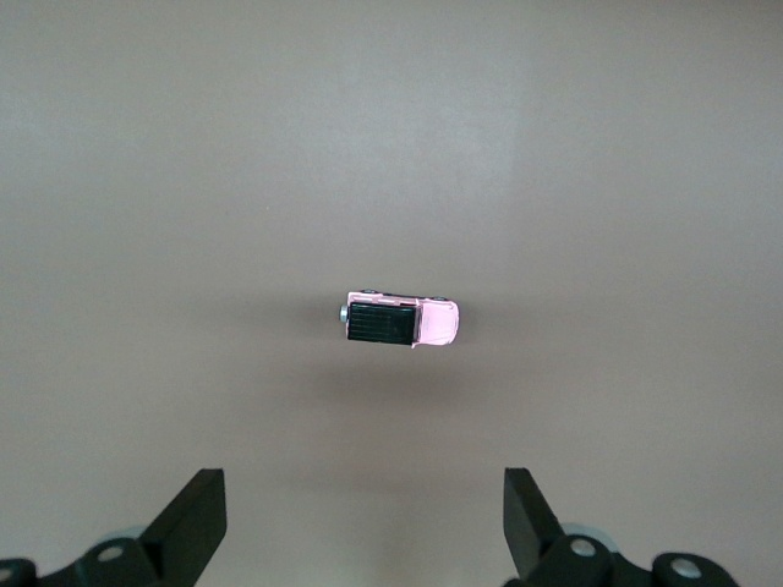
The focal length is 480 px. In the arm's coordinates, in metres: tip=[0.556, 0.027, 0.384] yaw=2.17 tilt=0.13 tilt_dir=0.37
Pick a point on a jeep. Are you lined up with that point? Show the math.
Jeep: at (401, 322)
Where the gripper would land: (396, 280)
Offset right in the picture ≈ 0.007 m
Offset up in the picture ≈ -0.024 m
Picture right, in the arm's axes = (cos(yaw), sin(yaw)) = (cos(2.17), sin(2.17)) = (-0.564, 0.826)
Picture up, in the arm's axes = (-sin(yaw), cos(yaw)) = (-0.826, -0.564)
Move = offset right · picture right + offset up · picture up = 0.007 · (-0.564, 0.826) + (-0.024) · (-0.826, -0.564) = (0.016, 0.019) m
Target = tip + move = (0.556, 0.027) + (0.016, 0.019) = (0.572, 0.046) m
Distance to move = √(0.016² + 0.019²) = 0.025 m
Lined up (within 0.02 m)? 0.025 ≥ 0.02, so no
